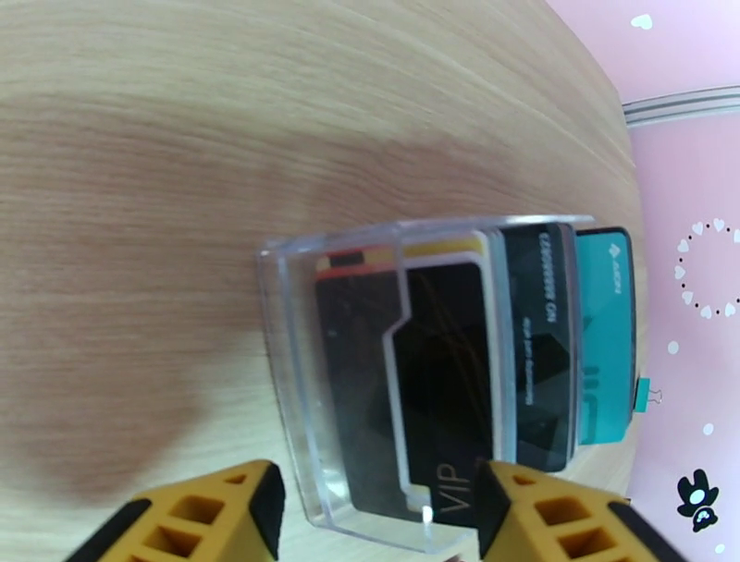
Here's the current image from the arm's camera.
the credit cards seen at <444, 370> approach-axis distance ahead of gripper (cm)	2.4
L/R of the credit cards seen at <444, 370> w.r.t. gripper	right
